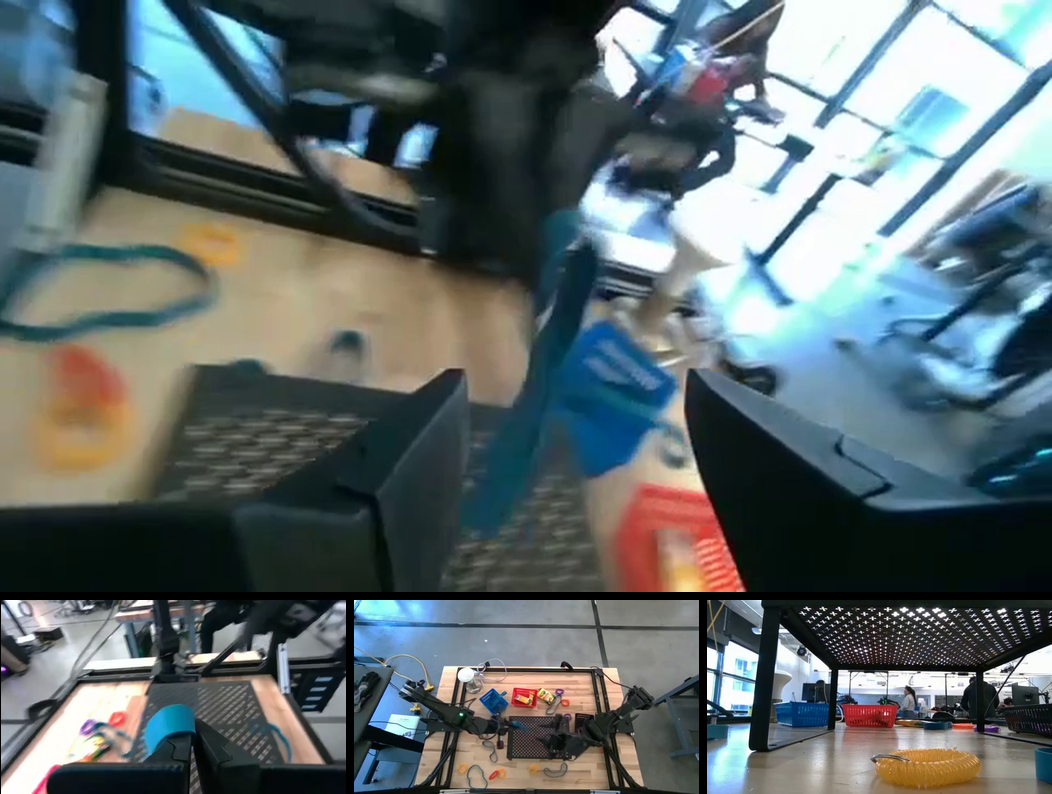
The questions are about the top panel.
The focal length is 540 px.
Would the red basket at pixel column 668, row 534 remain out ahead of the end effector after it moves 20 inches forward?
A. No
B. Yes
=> A.
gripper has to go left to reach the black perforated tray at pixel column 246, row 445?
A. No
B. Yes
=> B.
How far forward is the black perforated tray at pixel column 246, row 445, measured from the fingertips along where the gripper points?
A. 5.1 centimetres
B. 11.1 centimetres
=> B.
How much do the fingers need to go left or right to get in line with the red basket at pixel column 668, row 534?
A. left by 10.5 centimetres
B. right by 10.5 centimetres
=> B.
